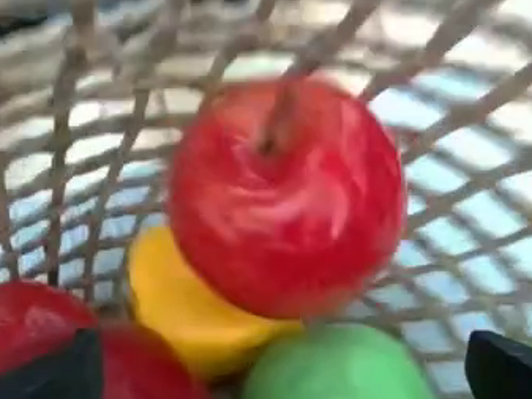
What's the approach-axis offset to the yellow fruit @ (212, 331) from the fingertips, in centimeters? Answer: 6.4
How far above or below the gripper's pointing line is the red apple @ (286, 178) in the wrist camera image, in centimeters? Count down as positive. Answer: -3.0
If the end effector travels 6 cm straight along where it's pointed, does it stop short of the red apple @ (286, 178)? Write 1 for yes and 0 for no. Answer: 0
left or right of the gripper, the yellow fruit @ (212, 331)? Answer: left
